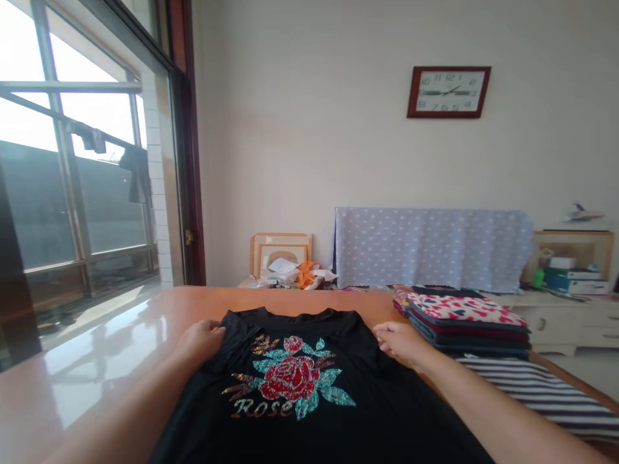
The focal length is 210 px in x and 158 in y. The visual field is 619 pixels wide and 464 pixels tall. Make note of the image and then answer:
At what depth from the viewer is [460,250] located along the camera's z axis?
1496 millimetres

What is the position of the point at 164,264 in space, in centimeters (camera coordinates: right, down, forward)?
(-108.3, 32.2, 148.8)

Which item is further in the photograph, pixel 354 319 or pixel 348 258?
pixel 348 258

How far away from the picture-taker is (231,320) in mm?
608

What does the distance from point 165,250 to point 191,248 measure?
21.0 centimetres

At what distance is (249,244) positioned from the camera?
167.8 cm

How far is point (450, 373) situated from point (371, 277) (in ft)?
4.006

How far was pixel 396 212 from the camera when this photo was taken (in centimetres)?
143.0

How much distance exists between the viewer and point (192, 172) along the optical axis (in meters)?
1.320

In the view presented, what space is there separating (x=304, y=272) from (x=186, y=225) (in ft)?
2.918

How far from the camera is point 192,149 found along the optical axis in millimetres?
1310

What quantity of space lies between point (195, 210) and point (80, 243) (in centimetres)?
218.1

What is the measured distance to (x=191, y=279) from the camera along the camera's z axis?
146.7 cm

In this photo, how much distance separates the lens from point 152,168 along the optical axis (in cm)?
135.6

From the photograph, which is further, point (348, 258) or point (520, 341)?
point (348, 258)

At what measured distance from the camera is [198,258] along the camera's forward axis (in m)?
1.457

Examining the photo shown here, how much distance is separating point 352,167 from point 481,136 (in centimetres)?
103.4

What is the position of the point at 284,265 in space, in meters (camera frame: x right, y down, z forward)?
(-0.196, 0.348, 1.575)

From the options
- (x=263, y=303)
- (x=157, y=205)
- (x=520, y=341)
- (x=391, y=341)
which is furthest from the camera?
(x=157, y=205)

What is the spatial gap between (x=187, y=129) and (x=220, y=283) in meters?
1.431

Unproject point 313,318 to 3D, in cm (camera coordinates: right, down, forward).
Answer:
(1.2, 36.4, 63.6)

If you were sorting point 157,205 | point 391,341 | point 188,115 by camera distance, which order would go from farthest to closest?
point 157,205, point 188,115, point 391,341

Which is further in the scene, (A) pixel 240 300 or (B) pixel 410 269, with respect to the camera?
(B) pixel 410 269
